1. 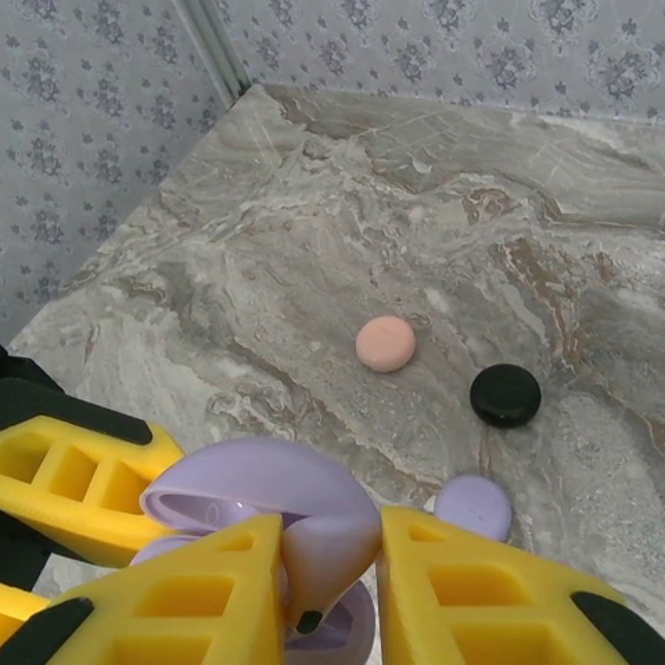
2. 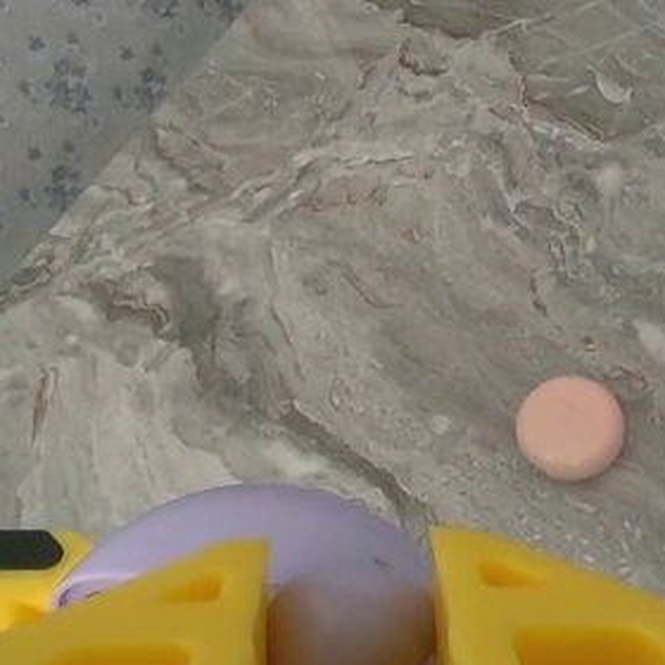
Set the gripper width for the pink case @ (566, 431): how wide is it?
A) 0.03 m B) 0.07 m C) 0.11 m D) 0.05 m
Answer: D
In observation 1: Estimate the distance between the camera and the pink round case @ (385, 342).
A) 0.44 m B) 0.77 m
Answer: A
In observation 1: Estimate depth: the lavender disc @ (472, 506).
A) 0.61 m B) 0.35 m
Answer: B
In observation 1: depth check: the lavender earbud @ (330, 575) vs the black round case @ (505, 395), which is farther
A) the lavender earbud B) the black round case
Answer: B
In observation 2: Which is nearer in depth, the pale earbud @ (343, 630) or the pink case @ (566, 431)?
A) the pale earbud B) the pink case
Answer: A
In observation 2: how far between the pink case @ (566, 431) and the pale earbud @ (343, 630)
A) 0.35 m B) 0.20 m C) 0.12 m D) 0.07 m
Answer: A
